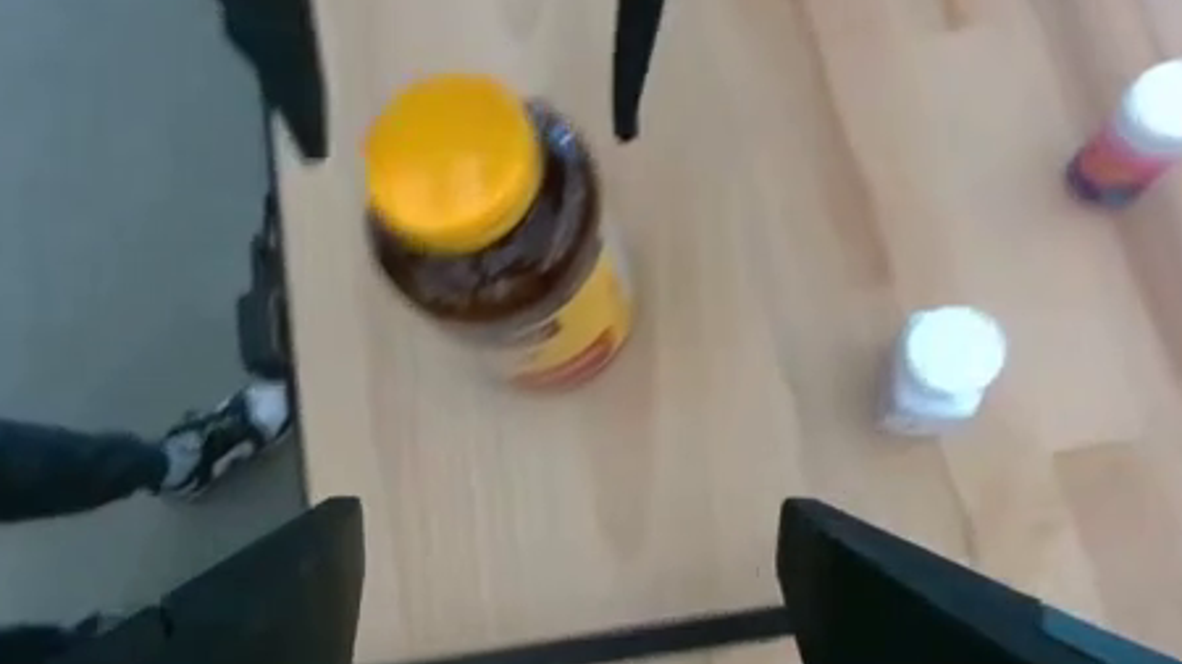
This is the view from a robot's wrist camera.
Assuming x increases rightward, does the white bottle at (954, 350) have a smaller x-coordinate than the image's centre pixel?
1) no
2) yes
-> 1
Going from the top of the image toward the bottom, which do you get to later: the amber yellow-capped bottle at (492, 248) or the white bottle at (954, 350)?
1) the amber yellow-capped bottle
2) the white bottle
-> 2
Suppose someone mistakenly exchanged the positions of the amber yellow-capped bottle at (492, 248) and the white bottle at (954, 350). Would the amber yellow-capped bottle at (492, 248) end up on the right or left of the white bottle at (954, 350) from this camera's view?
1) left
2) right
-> 2
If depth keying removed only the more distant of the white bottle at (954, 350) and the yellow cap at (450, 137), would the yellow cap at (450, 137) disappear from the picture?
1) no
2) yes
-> 1
